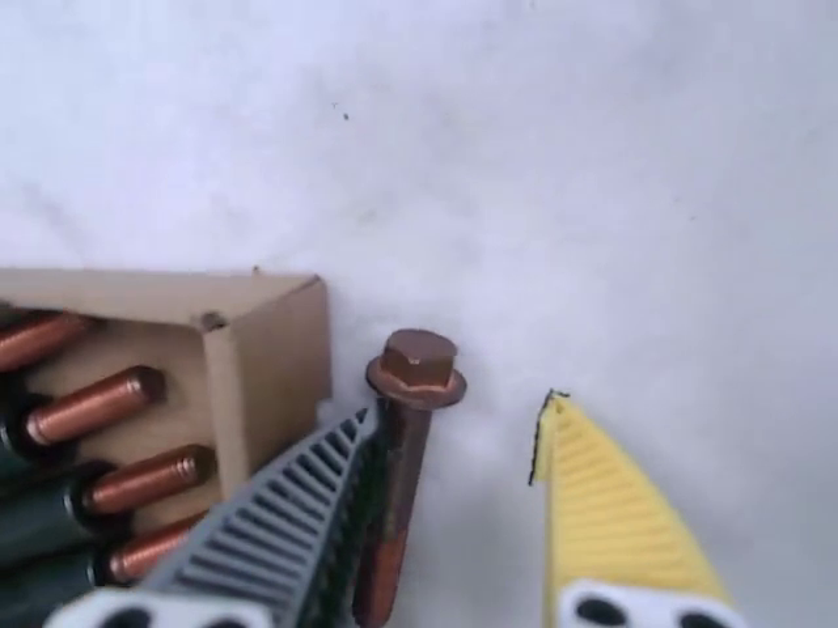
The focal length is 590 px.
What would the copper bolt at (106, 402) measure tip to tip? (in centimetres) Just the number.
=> 3.3
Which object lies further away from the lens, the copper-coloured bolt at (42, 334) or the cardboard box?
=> copper-coloured bolt
